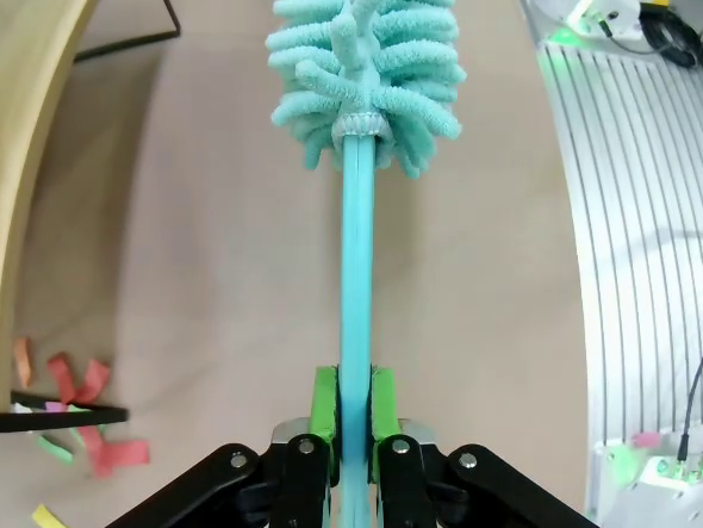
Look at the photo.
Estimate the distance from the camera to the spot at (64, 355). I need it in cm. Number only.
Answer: 32.6
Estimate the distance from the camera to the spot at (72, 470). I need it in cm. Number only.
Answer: 29.9
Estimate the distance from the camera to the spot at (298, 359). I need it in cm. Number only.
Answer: 32.6
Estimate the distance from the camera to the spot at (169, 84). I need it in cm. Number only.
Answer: 39.7
